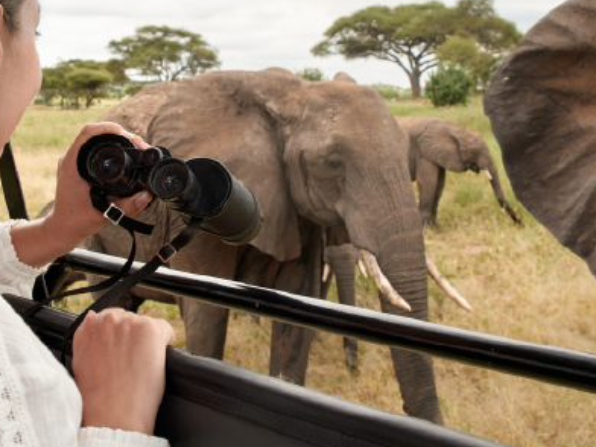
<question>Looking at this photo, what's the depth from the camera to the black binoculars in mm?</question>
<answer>928</answer>
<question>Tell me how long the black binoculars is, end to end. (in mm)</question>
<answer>184</answer>
